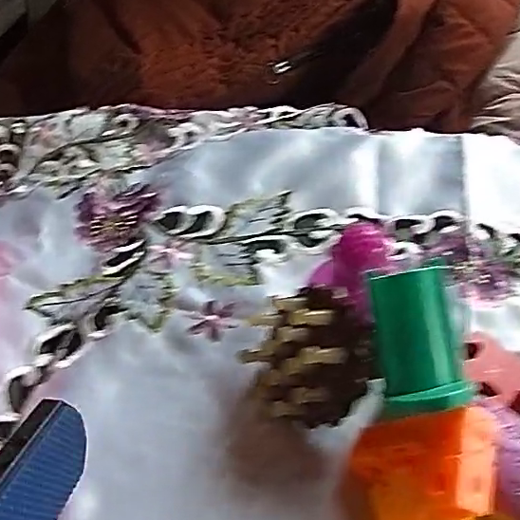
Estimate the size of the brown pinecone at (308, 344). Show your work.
Real size ≈ 6.0 cm
Opposite edges: (302, 289), (319, 426)
Apparent size = √((319 - 302)² + (426 - 289)²) = 138 px
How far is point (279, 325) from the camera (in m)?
0.251
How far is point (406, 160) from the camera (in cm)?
42.3
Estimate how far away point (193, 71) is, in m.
0.639
